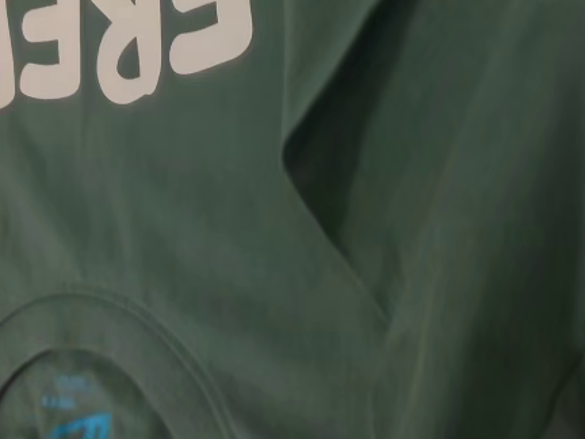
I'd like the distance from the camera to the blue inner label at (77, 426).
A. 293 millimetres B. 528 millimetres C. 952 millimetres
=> A
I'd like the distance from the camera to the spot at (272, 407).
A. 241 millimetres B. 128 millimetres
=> A
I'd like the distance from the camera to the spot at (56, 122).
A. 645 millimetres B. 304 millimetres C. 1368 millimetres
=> B
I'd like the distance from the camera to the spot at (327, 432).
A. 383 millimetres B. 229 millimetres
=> B
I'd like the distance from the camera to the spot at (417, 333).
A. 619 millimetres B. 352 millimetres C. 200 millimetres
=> C
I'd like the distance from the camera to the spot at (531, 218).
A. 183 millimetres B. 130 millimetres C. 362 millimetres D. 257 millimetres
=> A
